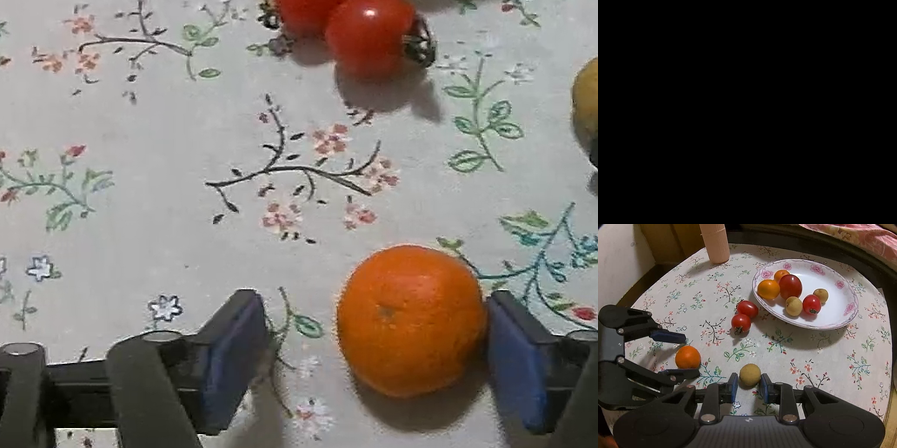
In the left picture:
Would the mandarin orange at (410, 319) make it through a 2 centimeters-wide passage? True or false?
False.
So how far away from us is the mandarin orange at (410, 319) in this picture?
141 millimeters.
